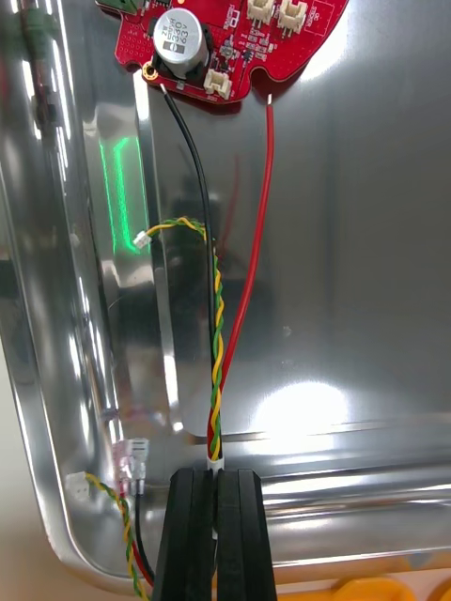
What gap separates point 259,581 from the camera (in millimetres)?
75

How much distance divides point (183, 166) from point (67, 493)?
0.14 m

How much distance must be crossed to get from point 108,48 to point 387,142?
0.371 ft

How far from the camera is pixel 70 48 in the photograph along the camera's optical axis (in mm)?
134

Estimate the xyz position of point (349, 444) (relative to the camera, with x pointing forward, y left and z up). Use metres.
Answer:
(0.179, -0.064, -0.070)

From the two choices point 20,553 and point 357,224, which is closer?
point 357,224

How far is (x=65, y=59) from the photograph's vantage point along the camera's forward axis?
0.441 ft

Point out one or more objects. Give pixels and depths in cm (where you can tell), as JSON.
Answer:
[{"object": "small white connector", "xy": [141, 240], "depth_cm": 15.2}, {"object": "red wire", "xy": [257, 244]}, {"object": "black wire", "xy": [199, 171]}]

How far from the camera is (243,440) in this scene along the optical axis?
0.18 m

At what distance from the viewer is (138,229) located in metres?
0.15

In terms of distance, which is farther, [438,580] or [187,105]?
[438,580]

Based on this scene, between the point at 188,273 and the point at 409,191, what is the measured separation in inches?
3.84

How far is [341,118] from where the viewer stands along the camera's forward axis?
144 mm

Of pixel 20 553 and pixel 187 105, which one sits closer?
pixel 187 105

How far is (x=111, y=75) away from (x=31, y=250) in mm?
72

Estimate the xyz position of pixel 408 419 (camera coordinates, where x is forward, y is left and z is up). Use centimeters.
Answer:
(17.7, -9.2, -5.7)

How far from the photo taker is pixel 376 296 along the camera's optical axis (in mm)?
162

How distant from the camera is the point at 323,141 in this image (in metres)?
0.15
